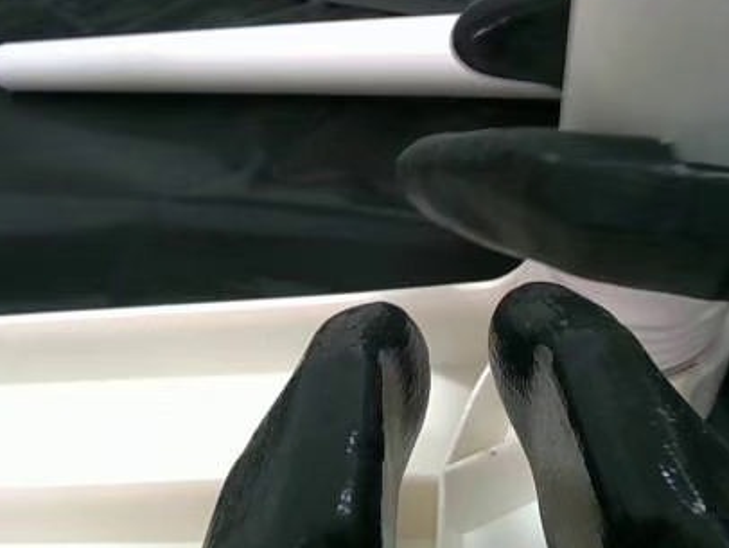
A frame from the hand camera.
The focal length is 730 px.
Q1. The surface at column 541, row 459 is how far from the camera? No need to be exact.
A1. 83 millimetres.

Q2. Who's farther from the camera here, the surface at column 650, row 471 or the surface at column 288, row 167?
A2. The surface at column 288, row 167.

Q3. In this image, which is closer: the surface at column 227, row 527 or the surface at column 184, row 288?
A3. The surface at column 227, row 527.

Q4. Checking: how far is the surface at column 227, row 527 from the surface at column 184, row 288? No need to be exact.
A4. 164 millimetres.

Q5. If you measured straight from the surface at column 155, row 135 to the surface at column 650, row 471 with a ruler, what would you get? No need to be exact.
A5. 255 millimetres.

Q6. Report the depth value at the surface at column 288, row 74. No need to be exact.
A6. 269 millimetres.

Q7. What's the distance from my viewpoint to the surface at column 155, row 135? No need to be exact.
A7. 283 millimetres.

